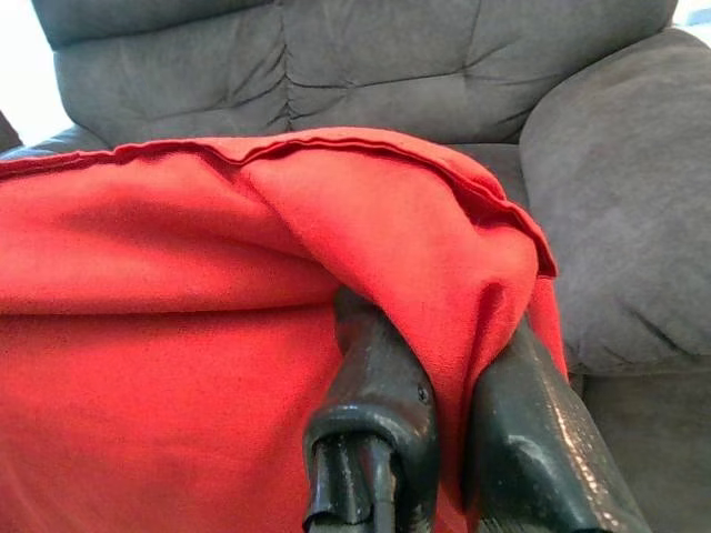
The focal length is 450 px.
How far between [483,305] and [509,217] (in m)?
0.022

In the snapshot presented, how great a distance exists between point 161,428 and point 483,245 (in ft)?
0.296

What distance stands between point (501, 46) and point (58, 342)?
2.720ft

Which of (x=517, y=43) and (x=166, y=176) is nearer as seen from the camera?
(x=166, y=176)

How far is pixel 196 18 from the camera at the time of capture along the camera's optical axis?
97.3cm

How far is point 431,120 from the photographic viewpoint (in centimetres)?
84.6

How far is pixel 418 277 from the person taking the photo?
6.2 cm

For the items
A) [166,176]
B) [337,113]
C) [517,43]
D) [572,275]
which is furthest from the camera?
[337,113]

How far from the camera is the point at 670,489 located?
1.620 ft

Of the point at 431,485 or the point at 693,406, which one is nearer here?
the point at 431,485

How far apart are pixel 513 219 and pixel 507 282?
18 millimetres

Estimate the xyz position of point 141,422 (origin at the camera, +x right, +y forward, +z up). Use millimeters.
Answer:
(-53, 111, -40)

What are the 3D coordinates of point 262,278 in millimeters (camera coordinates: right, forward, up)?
(-20, 98, -3)

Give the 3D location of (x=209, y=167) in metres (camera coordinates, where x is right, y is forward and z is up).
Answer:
(-0.030, 0.092, 0.020)

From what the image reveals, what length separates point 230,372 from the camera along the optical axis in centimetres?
10.6

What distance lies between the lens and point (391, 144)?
7.2 centimetres

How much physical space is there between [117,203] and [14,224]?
0.034 m

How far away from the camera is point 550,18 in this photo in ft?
2.371

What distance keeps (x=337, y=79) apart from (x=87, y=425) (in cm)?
88.6

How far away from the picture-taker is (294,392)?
0.336 feet

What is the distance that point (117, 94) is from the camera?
3.519ft

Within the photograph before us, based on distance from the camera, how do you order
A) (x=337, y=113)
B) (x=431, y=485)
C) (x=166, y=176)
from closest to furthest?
(x=431, y=485), (x=166, y=176), (x=337, y=113)

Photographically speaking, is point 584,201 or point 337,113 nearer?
point 584,201
